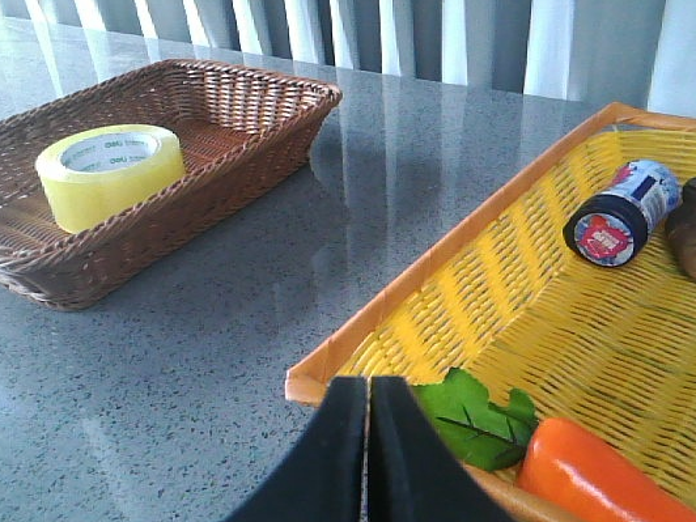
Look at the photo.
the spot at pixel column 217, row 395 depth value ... 38.3 centimeters
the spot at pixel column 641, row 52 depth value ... 70.0 centimeters
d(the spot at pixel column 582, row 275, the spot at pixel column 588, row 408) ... 12.2 centimeters
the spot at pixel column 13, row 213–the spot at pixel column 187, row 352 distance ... 26.2 centimeters
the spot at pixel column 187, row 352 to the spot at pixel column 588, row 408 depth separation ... 7.6 centimeters
